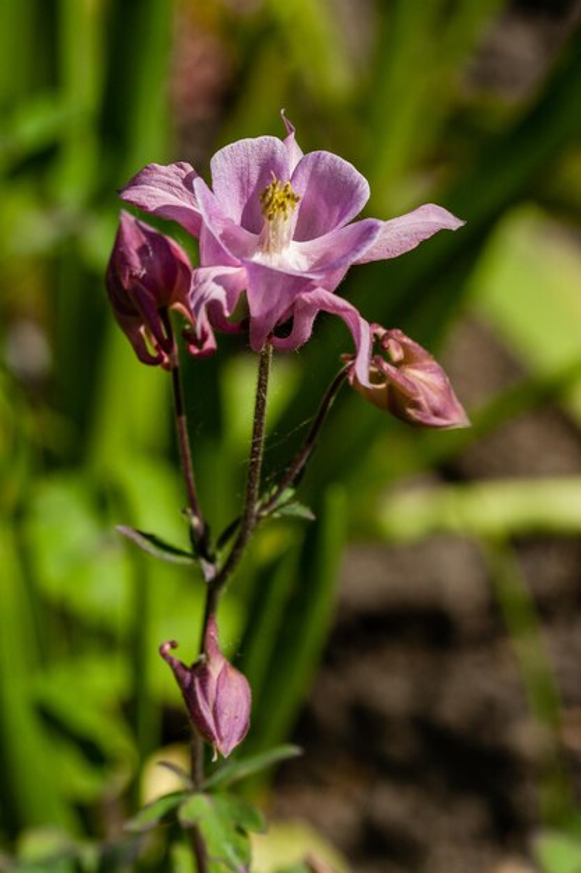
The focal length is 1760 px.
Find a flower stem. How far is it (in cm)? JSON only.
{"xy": [195, 540], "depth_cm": 28.8}
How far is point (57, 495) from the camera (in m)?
0.456
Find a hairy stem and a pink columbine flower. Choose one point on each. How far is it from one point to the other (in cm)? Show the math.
Hairy stem: at (250, 491), depth ≈ 27.8 cm
Pink columbine flower: at (277, 236), depth ≈ 27.3 cm
Difference in the image plane ≈ 4.0 cm
Depth difference = 27.8 − 27.3 = 0.5 cm
Distance = √(difference in the image plane² + depth difference²) = √(4.0² + 0.5²) = 4.0 cm
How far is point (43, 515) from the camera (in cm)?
44.5
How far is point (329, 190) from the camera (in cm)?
27.0
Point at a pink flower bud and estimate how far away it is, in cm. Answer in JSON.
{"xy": [146, 287], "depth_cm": 26.9}
